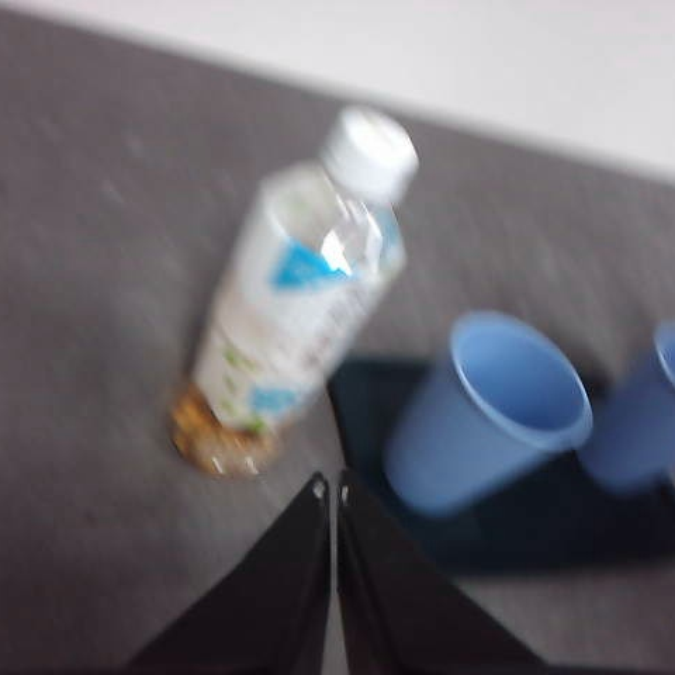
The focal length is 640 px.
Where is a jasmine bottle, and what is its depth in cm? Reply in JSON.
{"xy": [303, 288], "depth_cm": 25.0}
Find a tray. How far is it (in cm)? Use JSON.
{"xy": [549, 513], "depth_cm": 42.3}
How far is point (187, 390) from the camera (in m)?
0.338
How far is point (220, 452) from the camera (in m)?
0.336
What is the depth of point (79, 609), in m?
0.287
